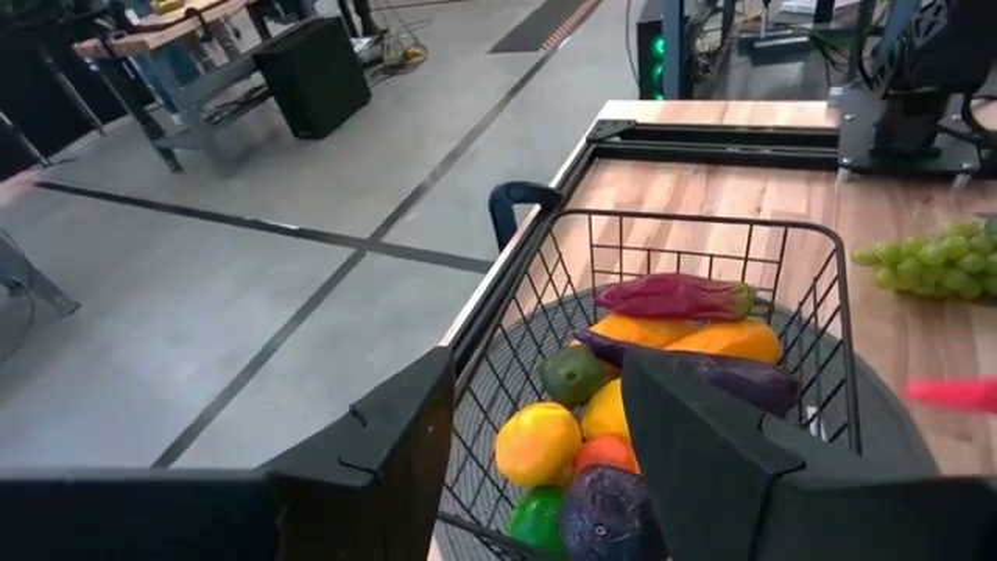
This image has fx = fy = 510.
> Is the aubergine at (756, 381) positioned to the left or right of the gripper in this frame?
Right
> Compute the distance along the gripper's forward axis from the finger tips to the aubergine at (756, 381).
0.195 m
